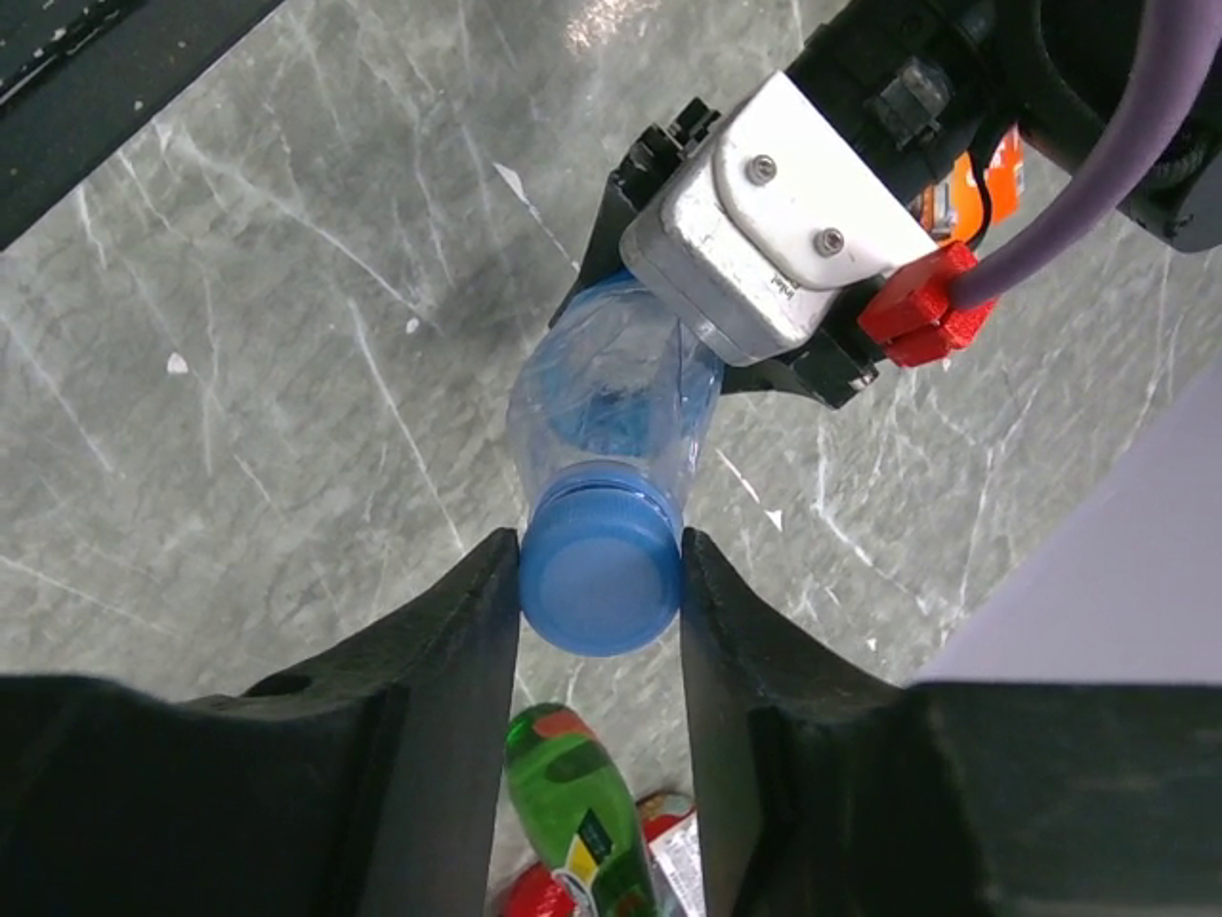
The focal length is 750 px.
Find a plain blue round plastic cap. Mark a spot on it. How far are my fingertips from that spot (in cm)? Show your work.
Where the fingertips would meet: pixel (598, 547), depth: about 14.9 cm
Plain blue round plastic cap: pixel (600, 572), depth: about 13.7 cm
Forward = object depth - fingertip depth = 13.7 - 14.9 = -1.2 cm
Right of the fingertips: about 0.1 cm
Down from the fingertips: about 0.3 cm
Distance = sqrt(forward^2 + right^2 + down^2) = sqrt((-1.2)^2 + 0.1^2 + 0.3^2) = 1.2 cm
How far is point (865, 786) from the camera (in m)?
0.041
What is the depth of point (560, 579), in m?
0.137
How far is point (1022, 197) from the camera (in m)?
0.537
